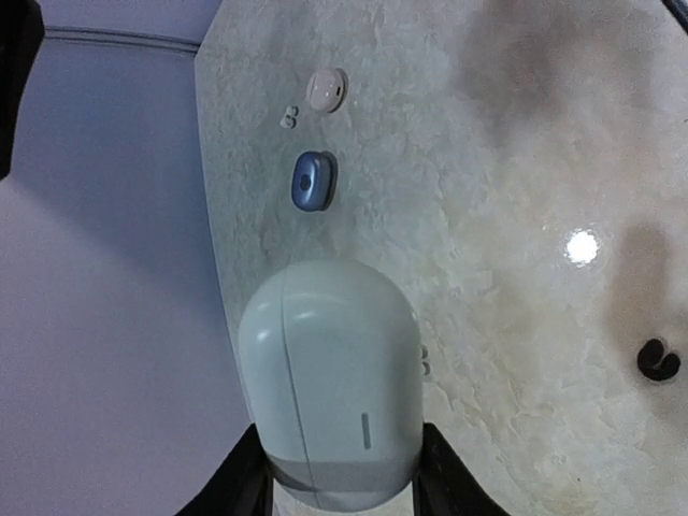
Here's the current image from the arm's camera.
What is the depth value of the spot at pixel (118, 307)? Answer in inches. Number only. 21.5
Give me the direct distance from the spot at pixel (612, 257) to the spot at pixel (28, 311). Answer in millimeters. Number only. 729
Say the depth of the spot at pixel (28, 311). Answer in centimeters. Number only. 44.4
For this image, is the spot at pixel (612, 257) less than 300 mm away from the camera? yes
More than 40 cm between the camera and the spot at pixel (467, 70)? no
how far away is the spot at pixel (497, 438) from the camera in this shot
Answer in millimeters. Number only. 237
